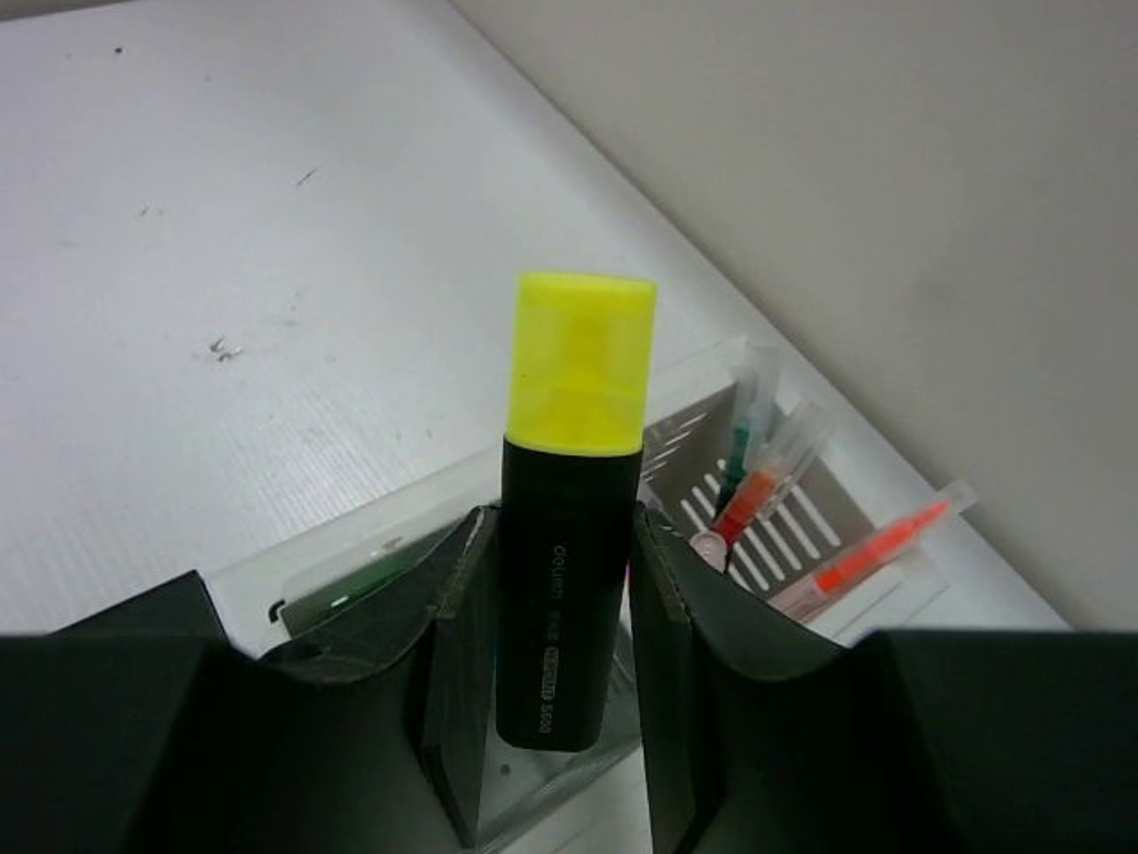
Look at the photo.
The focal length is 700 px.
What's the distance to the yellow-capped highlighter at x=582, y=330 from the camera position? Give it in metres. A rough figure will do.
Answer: 0.12 m
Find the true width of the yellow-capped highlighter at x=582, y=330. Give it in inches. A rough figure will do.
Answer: 1 in
